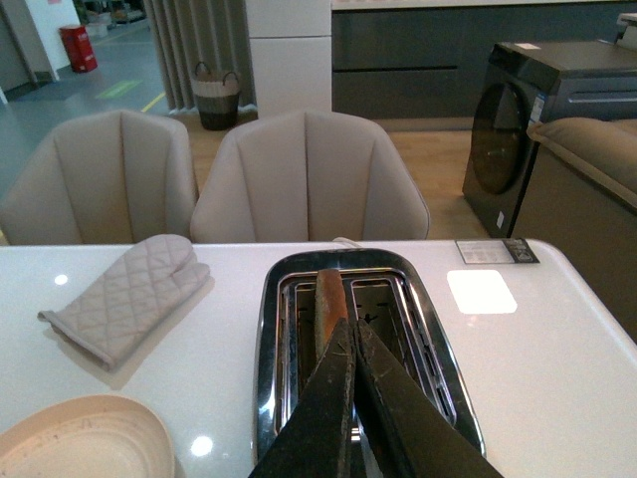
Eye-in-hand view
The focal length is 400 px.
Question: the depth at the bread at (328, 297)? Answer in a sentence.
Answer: Measured from the camera, the bread at (328, 297) is 30.8 centimeters away.

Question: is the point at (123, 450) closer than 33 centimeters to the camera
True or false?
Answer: false

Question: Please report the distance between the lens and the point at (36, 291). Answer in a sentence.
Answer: The depth of the point at (36, 291) is 66.4 centimeters.

